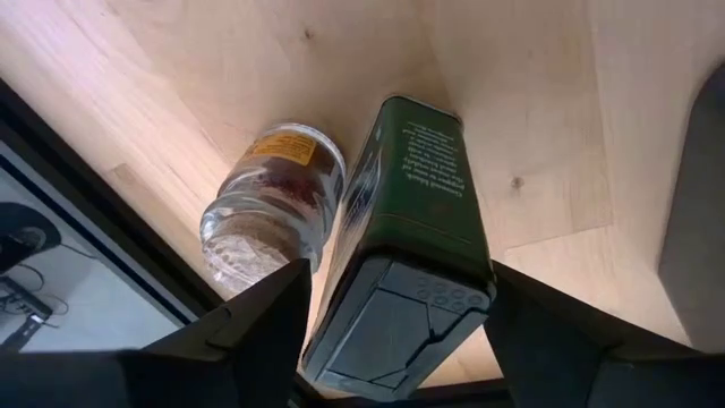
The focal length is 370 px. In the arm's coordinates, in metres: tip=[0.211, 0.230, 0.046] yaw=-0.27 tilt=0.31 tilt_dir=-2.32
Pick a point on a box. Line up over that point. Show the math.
Box: pixel (414, 227)
Going straight down, the gripper lands at: (399, 271)
Gap right in the image: about 0.003 m
Gap up in the image: about 0.032 m
Image right, in the arm's axes = (cos(yaw), sin(yaw)) = (cos(-0.27), sin(-0.27)) = (0.964, -0.267)
Image up, in the arm's axes = (-sin(yaw), cos(yaw)) = (0.267, 0.964)
Move = gap right * image right + gap up * image up = 0.003 * (0.964, -0.267) + 0.032 * (0.267, 0.964) = (0.011, 0.030) m
Target = tip + move = (0.211, 0.230) + (0.011, 0.030) = (0.222, 0.260) m
Length of the move = sqrt(0.011^2 + 0.030^2) = 0.032 m
Lined up before the move (within 0.02 m)? 0.032 >= 0.02, so no
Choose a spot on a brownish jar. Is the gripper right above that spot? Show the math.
Brownish jar: pixel (272, 194)
Going straight down, the gripper lands at: (399, 271)
Gap right in the image: about -0.039 m
Gap up in the image: about 0.018 m
Image right, in the arm's axes = (cos(yaw), sin(yaw)) = (cos(-0.27), sin(-0.27)) = (0.964, -0.267)
Image up, in the arm's axes = (-sin(yaw), cos(yaw)) = (0.267, 0.964)
Move = gap right * image right + gap up * image up = -0.039 * (0.964, -0.267) + 0.018 * (0.267, 0.964) = (-0.033, 0.028) m
Target = tip + move = (0.211, 0.230) + (-0.033, 0.028) = (0.178, 0.258) m
Length of the move = sqrt((-0.033)^2 + 0.028^2) = 0.043 m
Lined up (within 0.02 m)? 0.043 >= 0.02, so no
